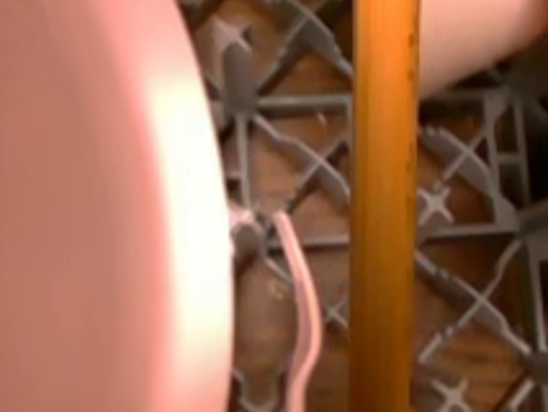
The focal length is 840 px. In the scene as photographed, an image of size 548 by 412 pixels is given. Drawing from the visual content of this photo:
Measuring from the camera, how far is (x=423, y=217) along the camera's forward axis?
305 mm

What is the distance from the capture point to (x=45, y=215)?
0.727 feet

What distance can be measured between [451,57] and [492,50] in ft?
0.041

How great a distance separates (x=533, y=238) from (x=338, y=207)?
0.241 feet

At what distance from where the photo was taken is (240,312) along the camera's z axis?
1.023 ft

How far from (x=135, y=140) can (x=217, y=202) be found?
33 millimetres

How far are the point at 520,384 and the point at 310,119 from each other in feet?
0.416

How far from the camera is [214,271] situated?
0.895ft

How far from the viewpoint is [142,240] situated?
26.1 cm

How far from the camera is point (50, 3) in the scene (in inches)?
9.06

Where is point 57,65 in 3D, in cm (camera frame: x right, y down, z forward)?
(-5.7, -3.7, 23.3)

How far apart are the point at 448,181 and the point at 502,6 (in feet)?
0.338

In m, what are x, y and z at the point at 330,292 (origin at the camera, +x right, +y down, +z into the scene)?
(0.022, 0.032, 0.307)

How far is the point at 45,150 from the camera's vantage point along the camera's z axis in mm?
224

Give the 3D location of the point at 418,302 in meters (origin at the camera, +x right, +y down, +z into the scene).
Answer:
(0.055, 0.037, 0.312)

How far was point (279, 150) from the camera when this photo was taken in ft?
1.029

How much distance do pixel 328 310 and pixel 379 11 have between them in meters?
0.228

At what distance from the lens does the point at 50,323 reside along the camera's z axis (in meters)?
0.218
